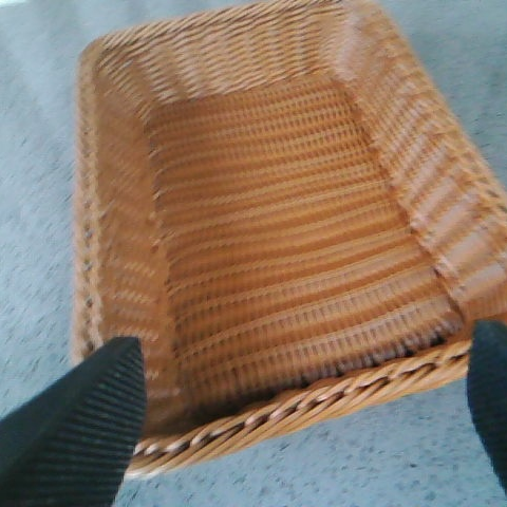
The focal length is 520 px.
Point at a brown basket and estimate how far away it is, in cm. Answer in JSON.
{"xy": [296, 227], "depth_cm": 35.7}
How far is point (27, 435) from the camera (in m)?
0.071
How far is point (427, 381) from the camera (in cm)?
23.4
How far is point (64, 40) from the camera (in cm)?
51.5
